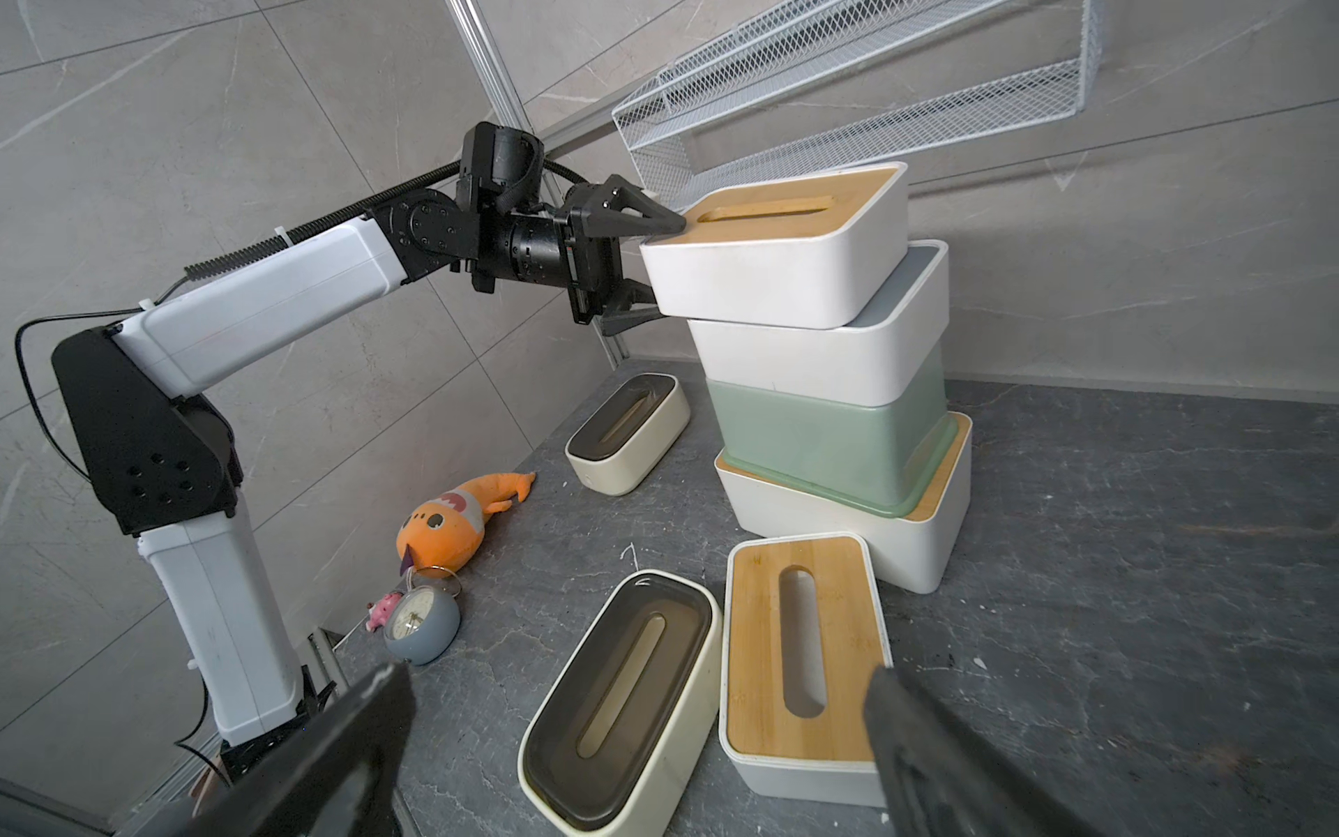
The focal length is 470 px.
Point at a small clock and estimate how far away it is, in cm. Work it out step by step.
Pixel: (422, 623)
Endpoints: (394, 609), (451, 641)
Size in pixels = √((451 - 394)² + (641 - 609)²) = 65 px
True size ≈ 8.4 cm
Distance from the camera = focal length × true size / size in pixels = 470 × 8.4 / 65 = 60.7 cm
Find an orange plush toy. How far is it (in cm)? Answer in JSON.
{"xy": [448, 522], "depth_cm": 65.9}
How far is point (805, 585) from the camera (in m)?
0.407
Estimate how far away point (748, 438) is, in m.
0.449
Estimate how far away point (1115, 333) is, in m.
0.492
